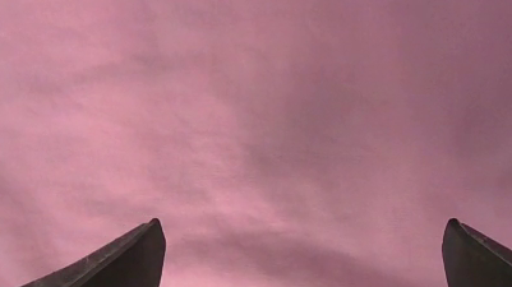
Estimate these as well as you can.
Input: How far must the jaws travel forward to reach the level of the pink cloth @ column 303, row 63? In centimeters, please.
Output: Around 5.7 cm.
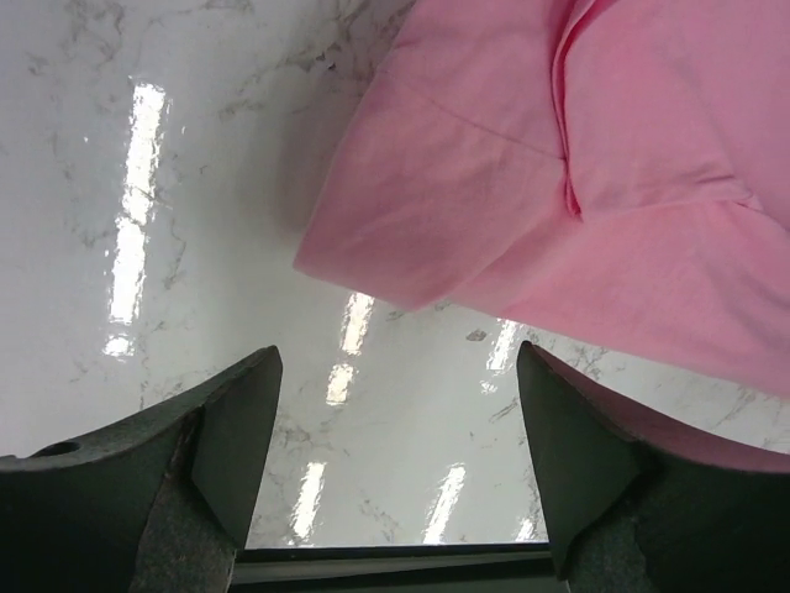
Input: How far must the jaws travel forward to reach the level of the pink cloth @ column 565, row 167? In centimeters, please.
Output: Around 9.4 cm.
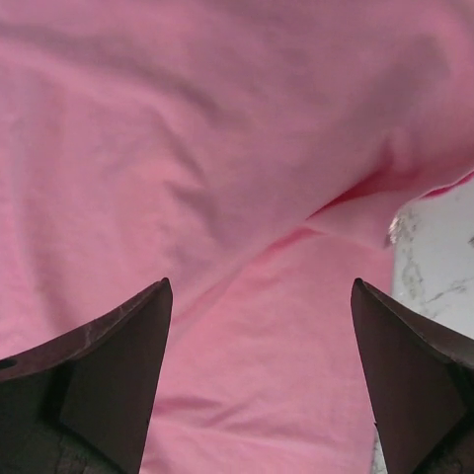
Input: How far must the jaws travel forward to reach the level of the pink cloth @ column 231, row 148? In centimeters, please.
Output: Around 11.4 cm.
